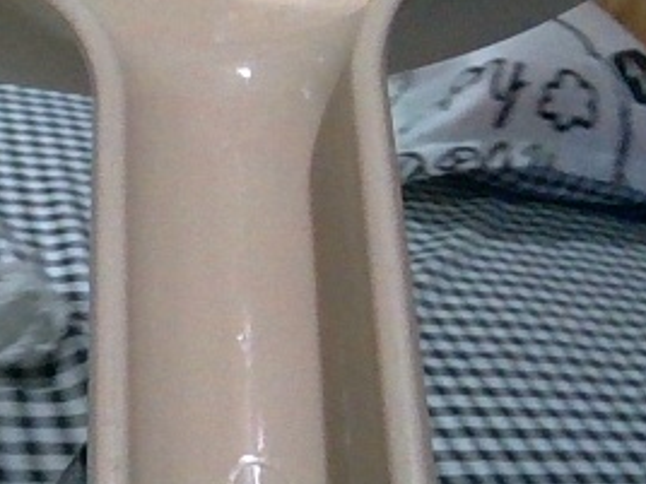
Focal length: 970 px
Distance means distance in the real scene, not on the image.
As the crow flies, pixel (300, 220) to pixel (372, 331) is 1.0 in.
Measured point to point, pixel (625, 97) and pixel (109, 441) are 37.7 in apart.
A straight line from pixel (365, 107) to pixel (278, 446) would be 1.4 in long.
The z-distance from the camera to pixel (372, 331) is 3.5 in.
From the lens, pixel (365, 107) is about 3.8 in away.
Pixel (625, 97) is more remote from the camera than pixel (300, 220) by 34.1 in.
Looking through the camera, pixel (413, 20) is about 4.3 in away.
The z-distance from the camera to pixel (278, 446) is 3.8 in.
